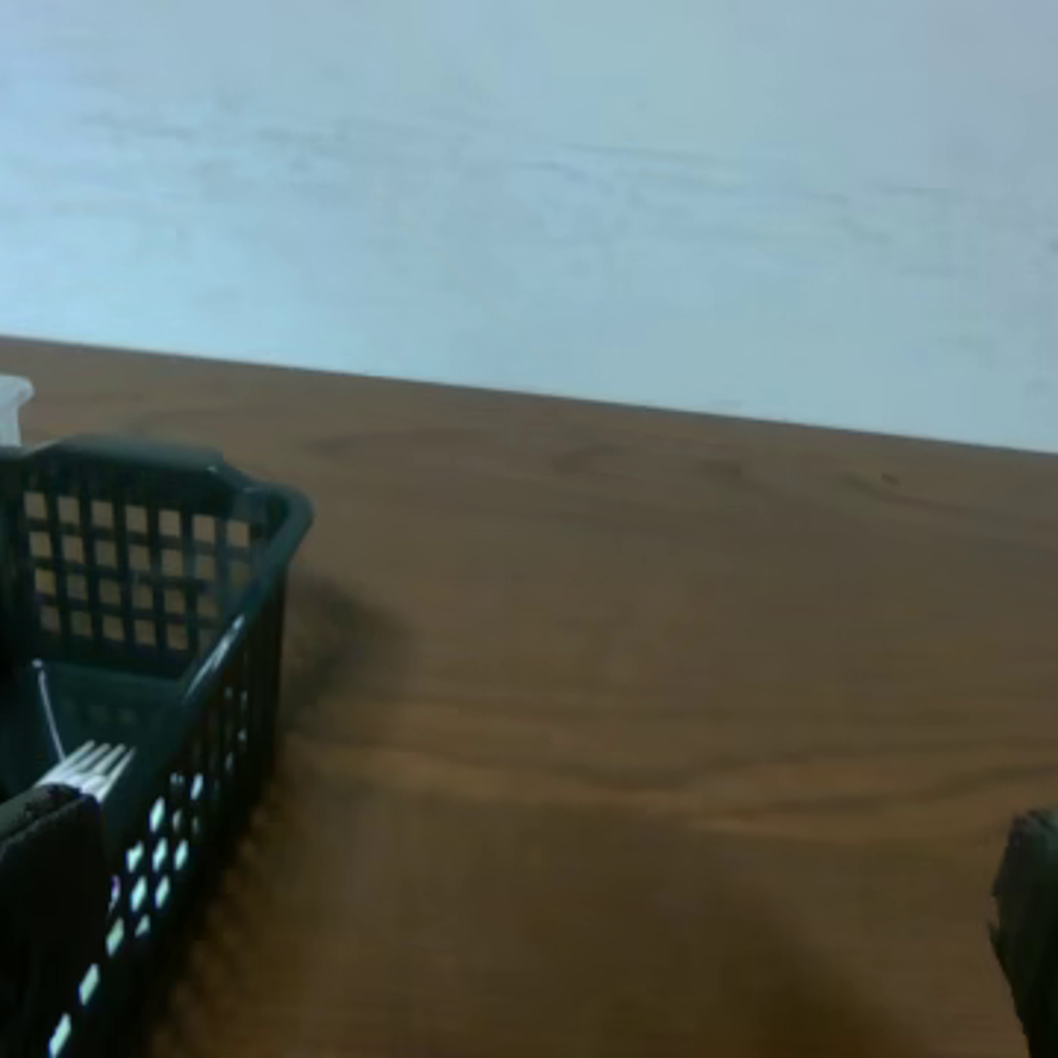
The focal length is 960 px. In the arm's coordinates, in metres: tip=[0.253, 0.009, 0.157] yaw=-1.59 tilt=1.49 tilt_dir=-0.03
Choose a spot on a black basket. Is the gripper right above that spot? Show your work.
Black basket: at (33, 615)
Where the gripper would land: below the image
Gap right in the image ≈ -0.176 m
Gap up in the image ≈ 0.213 m
Image right, in the arm's axes = (cos(yaw), sin(yaw)) = (cos(-1.59), sin(-1.59)) = (-0.019, -1.000)
Image up, in the arm's axes = (-sin(yaw), cos(yaw)) = (1.000, -0.019)
Move = gap right × image right + gap up × image up = -0.176 × (-0.019, -1.000) + 0.213 × (1.000, -0.019) = (0.216, 0.172) m
Goal = tip + move = (0.253, 0.009) + (0.216, 0.172) = (0.469, 0.181) m
Distance to move = √(0.216² + 0.172²) = 0.276 m
Lined up (within 0.02 m)? 0.276 ≥ 0.02, so no
